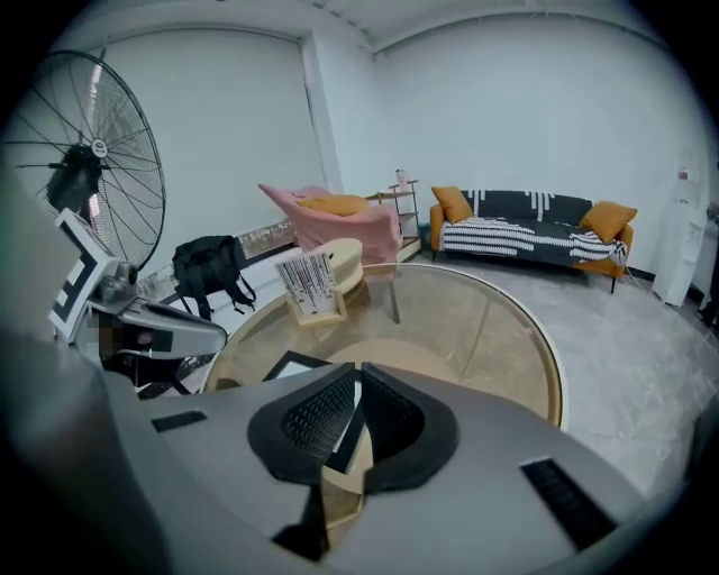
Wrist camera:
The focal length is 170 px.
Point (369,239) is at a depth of 0.77 meters.
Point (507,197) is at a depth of 1.28 meters.
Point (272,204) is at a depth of 1.15 meters.
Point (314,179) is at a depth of 1.34 meters.
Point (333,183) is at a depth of 1.38 meters.
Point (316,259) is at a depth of 0.26 meters.
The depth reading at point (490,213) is 1.43 meters.
